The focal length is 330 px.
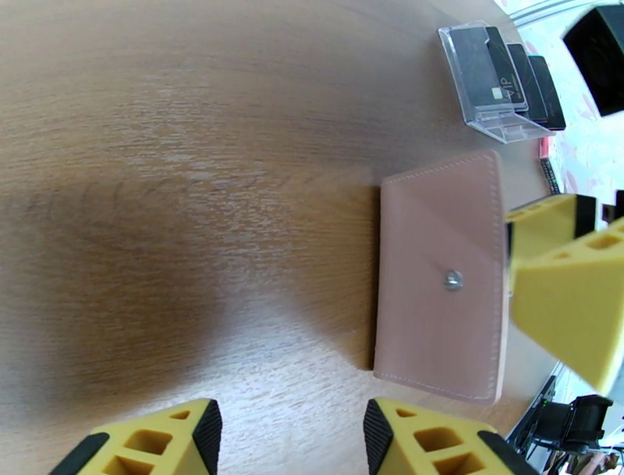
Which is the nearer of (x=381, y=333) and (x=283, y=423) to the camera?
(x=283, y=423)

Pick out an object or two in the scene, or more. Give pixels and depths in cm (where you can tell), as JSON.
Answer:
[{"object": "snap stud", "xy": [453, 280], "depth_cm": 12.7}, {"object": "clear stand", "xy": [498, 78]}]

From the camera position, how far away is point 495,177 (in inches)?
4.38

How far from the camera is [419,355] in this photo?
140 mm

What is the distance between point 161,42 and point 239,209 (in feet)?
0.288

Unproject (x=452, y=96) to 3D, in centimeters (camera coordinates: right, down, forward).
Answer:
(12.8, -12.3, 22.8)

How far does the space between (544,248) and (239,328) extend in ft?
0.439

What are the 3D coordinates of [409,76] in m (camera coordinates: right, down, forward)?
(0.078, -0.119, 0.199)

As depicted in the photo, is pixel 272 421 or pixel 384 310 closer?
pixel 272 421

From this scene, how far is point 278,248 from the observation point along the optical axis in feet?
0.472

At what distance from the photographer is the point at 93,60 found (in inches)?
4.01

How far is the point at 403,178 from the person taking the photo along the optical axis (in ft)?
0.509

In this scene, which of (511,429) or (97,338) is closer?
(97,338)

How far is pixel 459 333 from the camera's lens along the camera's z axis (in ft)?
0.404

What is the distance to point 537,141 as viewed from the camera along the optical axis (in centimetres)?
36.5

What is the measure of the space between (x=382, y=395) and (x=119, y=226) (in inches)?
6.37

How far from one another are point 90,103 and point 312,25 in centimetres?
13.0

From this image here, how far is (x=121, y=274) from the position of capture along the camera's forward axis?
110 mm
